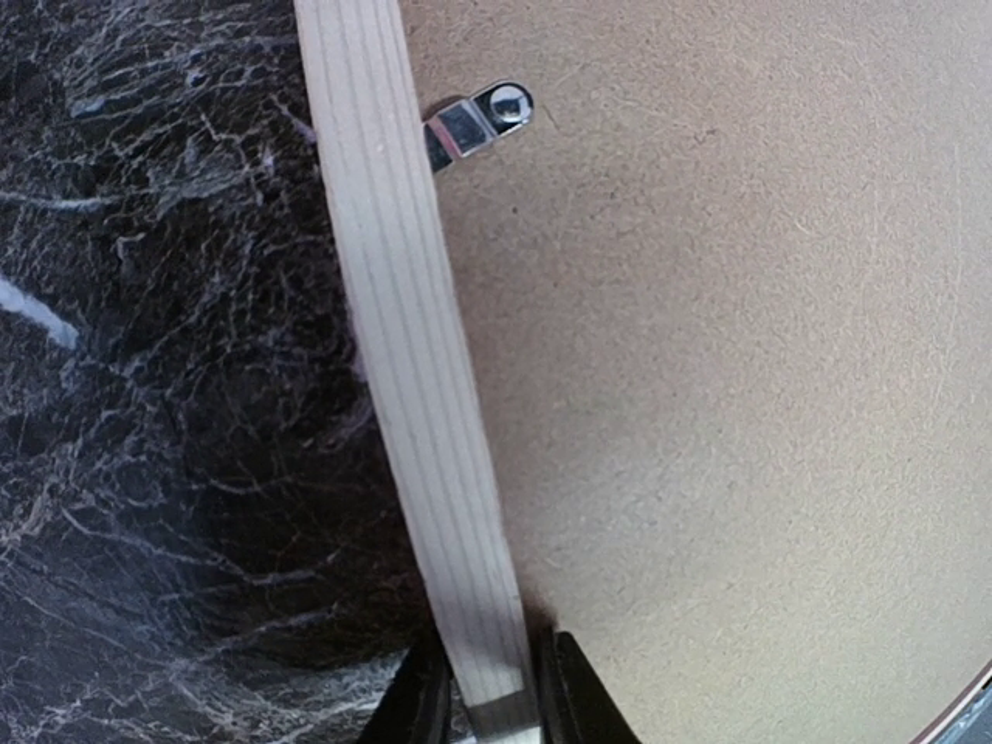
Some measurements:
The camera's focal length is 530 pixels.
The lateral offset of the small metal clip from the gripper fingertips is 0.3 centimeters left.
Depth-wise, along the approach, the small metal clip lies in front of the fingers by 2.3 centimeters.
